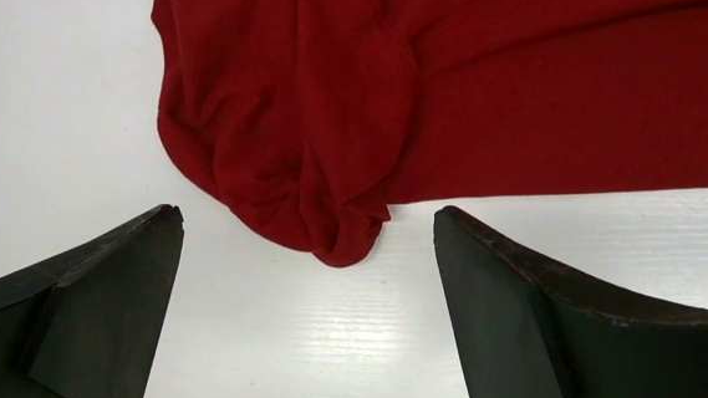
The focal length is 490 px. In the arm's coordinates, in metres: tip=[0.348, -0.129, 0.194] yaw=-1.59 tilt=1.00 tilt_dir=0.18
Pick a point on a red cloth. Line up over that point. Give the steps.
Red cloth: pixel (392, 29)
Spot straight below the gripper: (397, 206)
Gap right in the picture ≈ 0.001 m
Gap up in the picture ≈ 0.115 m
Picture right, in the arm's axes = (cos(yaw), sin(yaw)) = (cos(-1.59), sin(-1.59)) = (-0.019, -1.000)
Picture up, in the arm's axes = (-sin(yaw), cos(yaw)) = (1.000, -0.019)
Move = gap right * picture right + gap up * picture up = 0.001 * (-0.019, -1.000) + 0.115 * (1.000, -0.019) = (0.115, -0.003) m
New position = tip + move = (0.348, -0.129) + (0.115, -0.003) = (0.463, -0.132) m
Distance to move = sqrt(0.115^2 + (-0.003)^2) = 0.115 m
Lined up before moving (within 0.02 m)? 0.115 >= 0.02, so no
